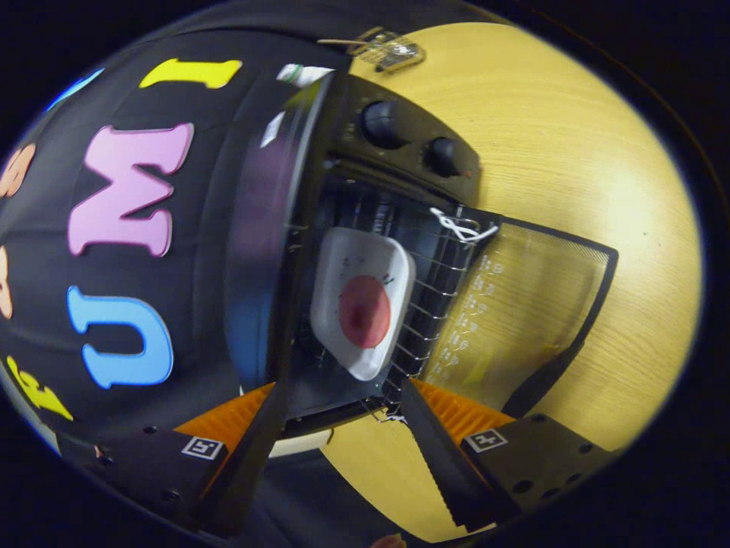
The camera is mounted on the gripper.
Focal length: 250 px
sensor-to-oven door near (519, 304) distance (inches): 7.8
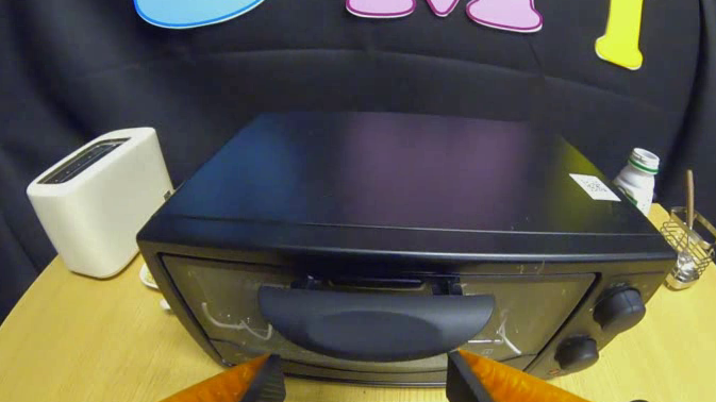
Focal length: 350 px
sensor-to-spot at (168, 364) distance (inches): 10.0
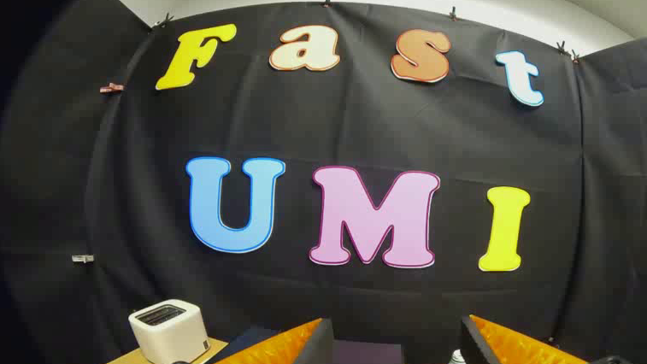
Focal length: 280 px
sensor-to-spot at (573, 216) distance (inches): 26.9
